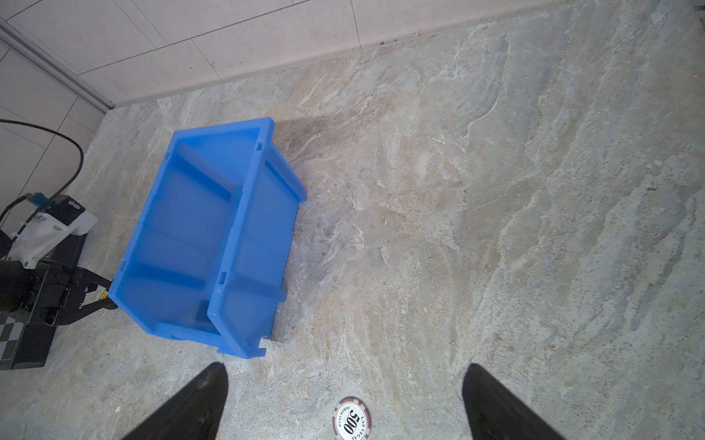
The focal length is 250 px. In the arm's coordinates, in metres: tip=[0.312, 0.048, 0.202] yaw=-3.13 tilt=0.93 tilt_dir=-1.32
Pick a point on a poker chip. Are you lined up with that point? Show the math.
Poker chip: pixel (351, 418)
Where the gripper would land if it went straight down: (400, 355)
Error right in the image: about -0.054 m
Error up in the image: about -0.055 m
Image right, in the arm's axes = (cos(yaw), sin(yaw)) = (cos(-3.13), sin(-3.13)) = (-1.000, -0.012)
Image up, in the arm's axes = (-sin(yaw), cos(yaw)) = (0.012, -1.000)
Move = error right * image right + error up * image up = -0.054 * (-1.000, -0.012) + (-0.055) * (0.012, -1.000) = (0.053, 0.056) m
Target = tip + move = (0.312, 0.048) + (0.053, 0.056) = (0.365, 0.104) m
Distance to move = sqrt(0.053^2 + 0.056^2) = 0.077 m
Lined up (within 0.02 m)? 0.077 >= 0.02, so no
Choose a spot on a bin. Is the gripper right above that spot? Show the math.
Bin: pixel (237, 236)
Where the gripper would land if it went straight down: (400, 355)
Error right in the image: about -0.135 m
Error up in the image: about 0.098 m
Image right, in the arm's axes = (cos(yaw), sin(yaw)) = (cos(-3.13), sin(-3.13)) = (-1.000, -0.012)
Image up, in the arm's axes = (-sin(yaw), cos(yaw)) = (0.012, -1.000)
Move = error right * image right + error up * image up = -0.135 * (-1.000, -0.012) + 0.098 * (0.012, -1.000) = (0.136, -0.096) m
Target = tip + move = (0.312, 0.048) + (0.136, -0.096) = (0.448, -0.048) m
Distance to move = sqrt(0.136^2 + (-0.096)^2) = 0.166 m
Lined up (within 0.02 m)? 0.166 >= 0.02, so no
